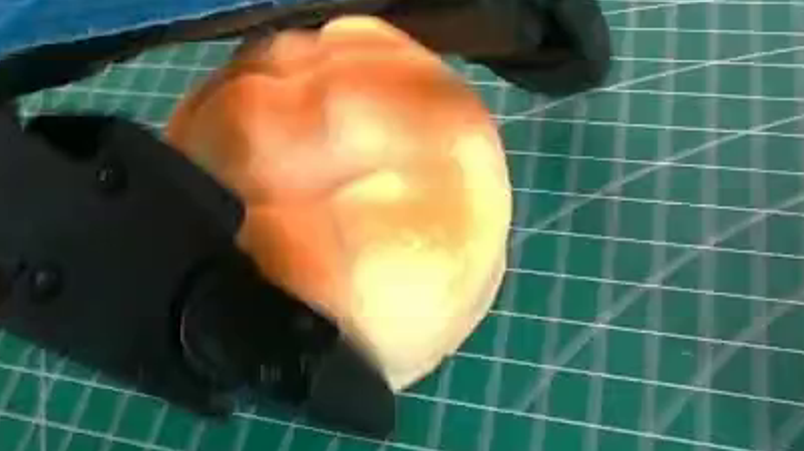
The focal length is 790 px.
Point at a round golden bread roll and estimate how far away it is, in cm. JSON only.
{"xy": [357, 149], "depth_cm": 13.1}
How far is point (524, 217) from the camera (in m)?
0.173
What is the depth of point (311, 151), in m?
0.130
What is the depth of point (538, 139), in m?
0.184
